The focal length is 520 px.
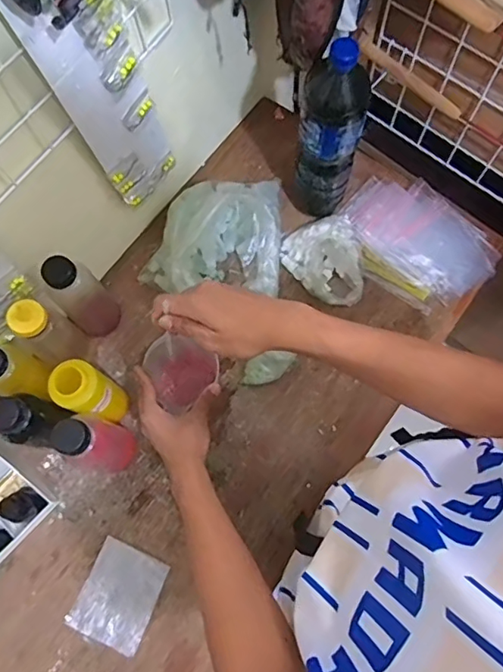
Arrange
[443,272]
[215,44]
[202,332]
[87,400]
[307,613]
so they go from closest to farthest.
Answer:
[307,613]
[202,332]
[87,400]
[215,44]
[443,272]

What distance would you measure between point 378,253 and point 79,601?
0.665 metres

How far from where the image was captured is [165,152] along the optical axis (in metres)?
0.743

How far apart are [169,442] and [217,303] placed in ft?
0.627

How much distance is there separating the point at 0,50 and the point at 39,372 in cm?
38.7

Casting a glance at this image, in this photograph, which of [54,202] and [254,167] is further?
[254,167]

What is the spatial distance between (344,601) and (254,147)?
0.729 meters

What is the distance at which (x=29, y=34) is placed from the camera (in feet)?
1.482

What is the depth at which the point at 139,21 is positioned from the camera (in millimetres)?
582

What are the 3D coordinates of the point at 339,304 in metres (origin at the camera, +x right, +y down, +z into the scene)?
(0.136, -0.048, 0.804)

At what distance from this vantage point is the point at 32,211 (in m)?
0.630

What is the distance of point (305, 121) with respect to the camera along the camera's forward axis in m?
0.657

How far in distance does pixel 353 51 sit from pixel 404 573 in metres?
0.524

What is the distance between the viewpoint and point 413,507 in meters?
0.365

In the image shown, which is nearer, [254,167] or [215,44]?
[215,44]

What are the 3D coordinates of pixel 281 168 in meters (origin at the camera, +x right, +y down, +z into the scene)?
(0.050, -0.278, 0.867)

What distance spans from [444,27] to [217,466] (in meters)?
0.670

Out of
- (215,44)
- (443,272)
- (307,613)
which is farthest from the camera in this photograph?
(443,272)

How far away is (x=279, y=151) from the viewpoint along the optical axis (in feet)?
2.886

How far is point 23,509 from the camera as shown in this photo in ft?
2.293

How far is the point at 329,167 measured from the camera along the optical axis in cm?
73.0

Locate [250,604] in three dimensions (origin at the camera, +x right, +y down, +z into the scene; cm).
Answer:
(-0.1, 23.1, 45.1)
